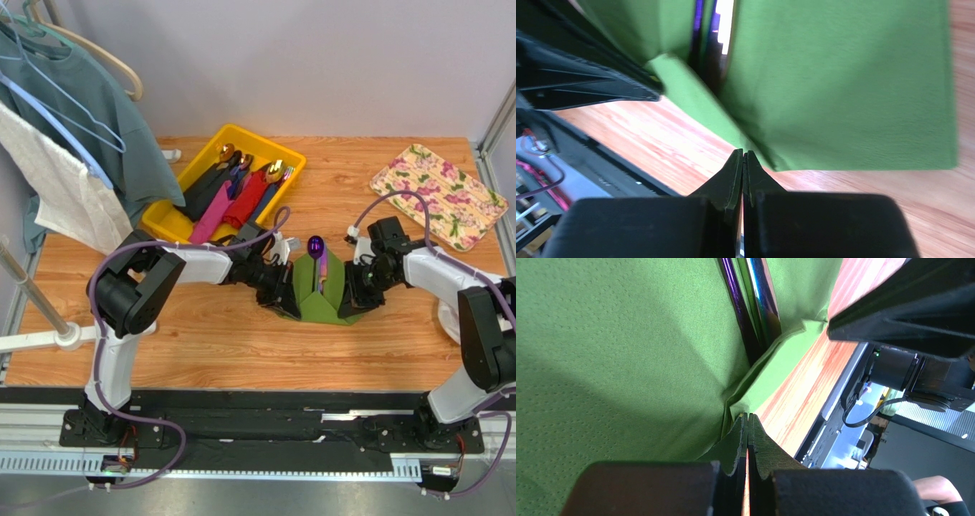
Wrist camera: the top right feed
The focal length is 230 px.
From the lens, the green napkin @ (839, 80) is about 11.3 cm away.
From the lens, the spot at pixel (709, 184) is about 9.0 cm away.
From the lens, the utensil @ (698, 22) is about 13.2 cm away.
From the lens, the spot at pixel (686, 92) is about 16.1 cm away.
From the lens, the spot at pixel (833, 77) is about 11.4 cm away.
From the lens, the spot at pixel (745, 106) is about 15.2 cm away.
